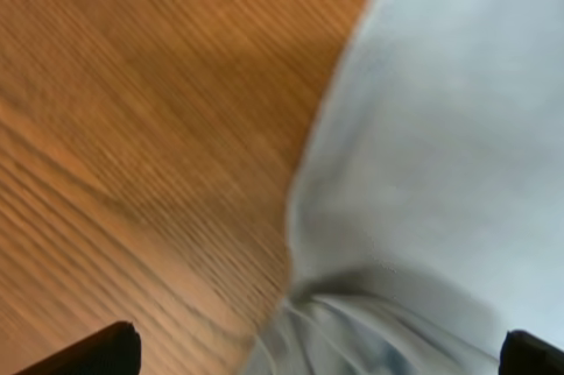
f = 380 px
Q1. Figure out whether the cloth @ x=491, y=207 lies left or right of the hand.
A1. Right.

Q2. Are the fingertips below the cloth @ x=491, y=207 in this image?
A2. Yes.

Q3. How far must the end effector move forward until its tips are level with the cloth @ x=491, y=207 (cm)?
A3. About 7.5 cm.

